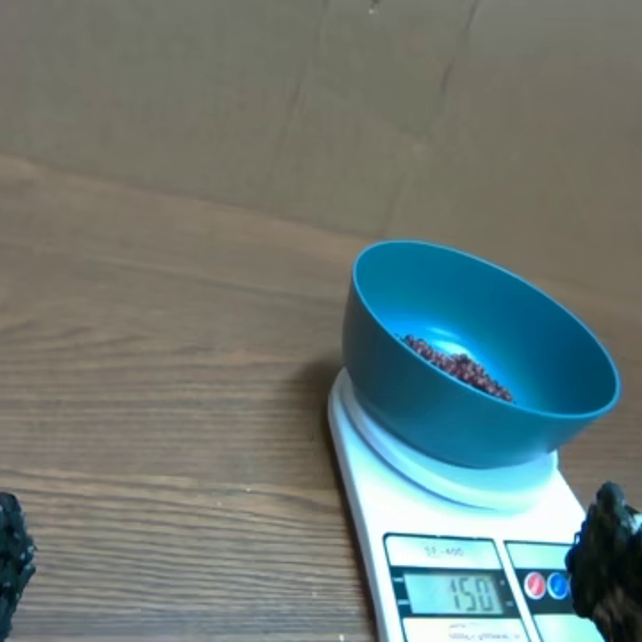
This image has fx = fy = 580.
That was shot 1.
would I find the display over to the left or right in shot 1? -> Right.
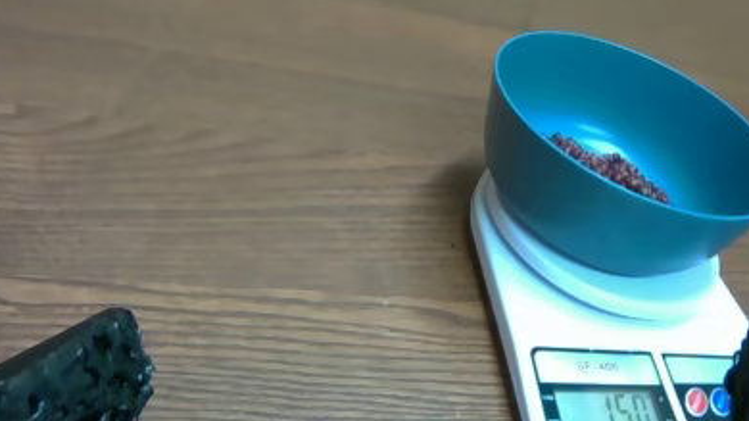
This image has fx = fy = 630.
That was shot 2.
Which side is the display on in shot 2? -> Right.
